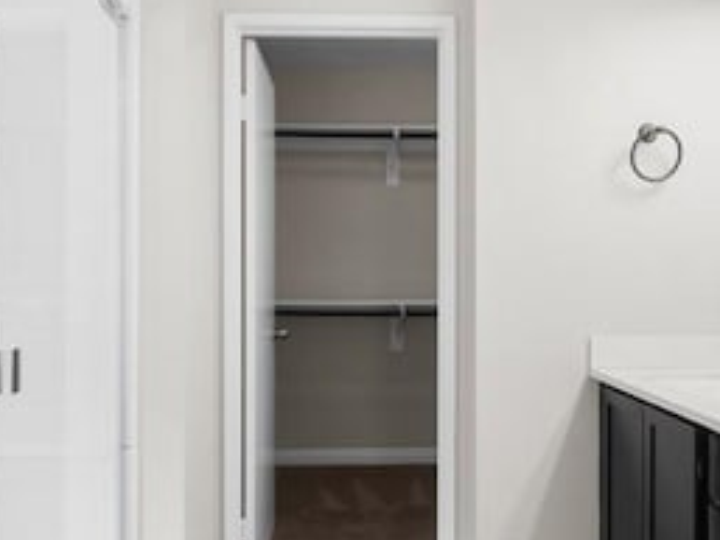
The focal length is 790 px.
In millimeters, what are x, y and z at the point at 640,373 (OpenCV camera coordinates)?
(910, 337, 2576)

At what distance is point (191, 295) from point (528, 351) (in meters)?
1.10

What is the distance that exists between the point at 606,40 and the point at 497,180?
0.60 meters

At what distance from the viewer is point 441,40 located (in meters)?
2.82

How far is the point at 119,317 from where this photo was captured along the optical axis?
2260 millimetres

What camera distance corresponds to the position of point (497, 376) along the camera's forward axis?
2619 millimetres

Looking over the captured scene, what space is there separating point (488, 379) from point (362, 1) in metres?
1.38

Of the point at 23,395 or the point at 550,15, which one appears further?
the point at 550,15

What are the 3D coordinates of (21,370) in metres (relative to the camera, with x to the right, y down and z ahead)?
(-0.70, 0.21, 1.64)

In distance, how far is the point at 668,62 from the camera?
2642 mm

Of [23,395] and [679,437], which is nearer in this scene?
[23,395]

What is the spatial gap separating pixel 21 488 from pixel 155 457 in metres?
0.64

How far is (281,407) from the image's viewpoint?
16.0 feet

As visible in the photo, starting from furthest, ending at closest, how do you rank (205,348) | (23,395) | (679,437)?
(205,348)
(679,437)
(23,395)

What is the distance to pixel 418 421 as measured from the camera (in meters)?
4.92

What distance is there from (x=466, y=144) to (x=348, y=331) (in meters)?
2.36

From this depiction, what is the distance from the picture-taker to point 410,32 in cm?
281

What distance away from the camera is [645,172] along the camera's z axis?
8.65ft

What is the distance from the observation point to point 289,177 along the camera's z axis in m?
4.82

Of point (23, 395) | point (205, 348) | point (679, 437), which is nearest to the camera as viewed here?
point (23, 395)

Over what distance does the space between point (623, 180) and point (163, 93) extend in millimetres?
1496

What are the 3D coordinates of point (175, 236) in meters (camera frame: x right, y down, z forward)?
(-0.54, -0.10, 2.32)

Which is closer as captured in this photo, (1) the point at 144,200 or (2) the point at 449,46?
(1) the point at 144,200
